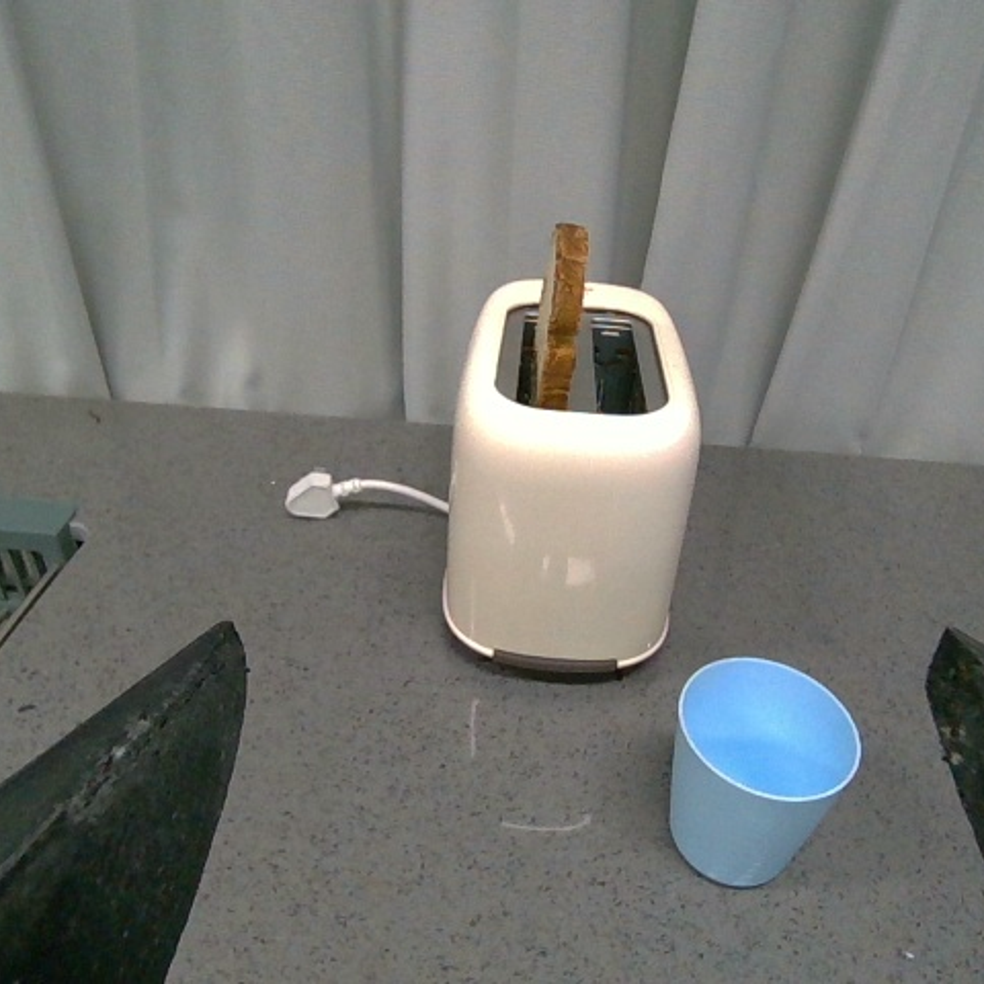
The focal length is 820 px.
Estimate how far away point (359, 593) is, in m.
0.527
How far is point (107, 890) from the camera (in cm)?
7.2
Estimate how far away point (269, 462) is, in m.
0.653
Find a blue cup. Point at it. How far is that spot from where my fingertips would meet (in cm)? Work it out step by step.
Where the fingertips would meet: pixel (577, 676), depth ~ 10.2 cm
Blue cup: pixel (767, 747), depth ~ 40.0 cm
Forward = object depth - fingertip depth = 40.0 - 10.2 = 29.8 cm
Right of the fingertips ~ 12.0 cm
Down from the fingertips ~ 9.8 cm
Straight-line distance = sqrt(forward**2 + right**2 + down**2) = sqrt(29.8**2 + 12.0**2 + 9.8**2) = 33.6 cm
